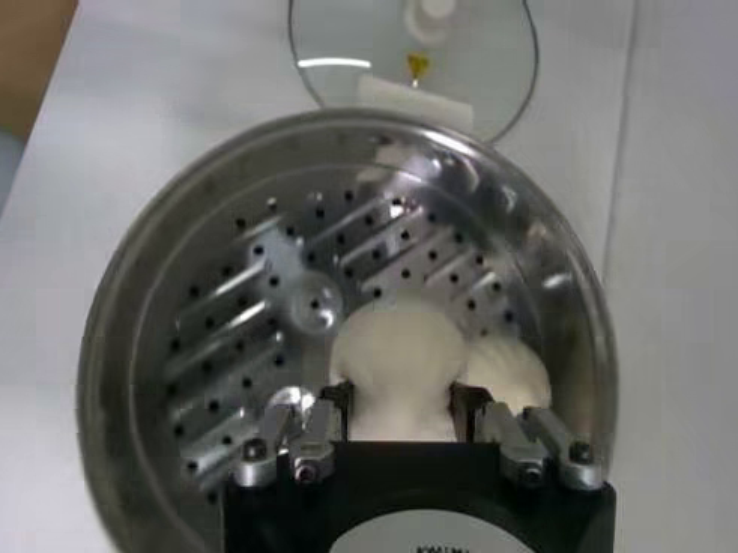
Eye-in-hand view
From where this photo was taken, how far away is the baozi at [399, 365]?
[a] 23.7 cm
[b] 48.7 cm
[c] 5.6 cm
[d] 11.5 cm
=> a
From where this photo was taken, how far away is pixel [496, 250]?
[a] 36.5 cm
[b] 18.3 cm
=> a
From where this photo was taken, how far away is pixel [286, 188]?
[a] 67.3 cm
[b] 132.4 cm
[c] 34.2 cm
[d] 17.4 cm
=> c
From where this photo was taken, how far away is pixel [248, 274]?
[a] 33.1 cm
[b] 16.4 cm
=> a
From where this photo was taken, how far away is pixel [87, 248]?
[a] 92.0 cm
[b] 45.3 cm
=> b
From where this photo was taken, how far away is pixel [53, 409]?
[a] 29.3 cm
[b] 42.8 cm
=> b
